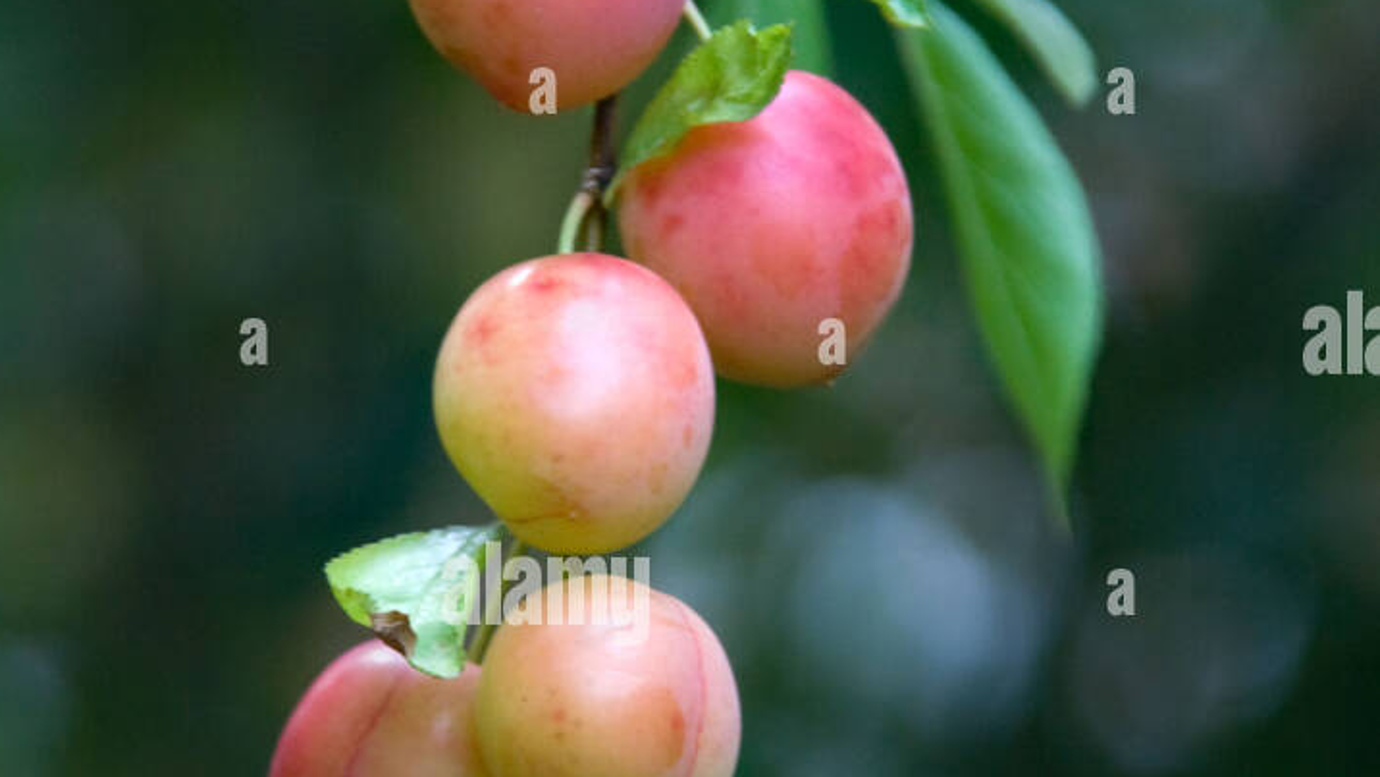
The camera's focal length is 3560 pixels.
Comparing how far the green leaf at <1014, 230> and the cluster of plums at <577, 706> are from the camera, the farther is the green leaf.
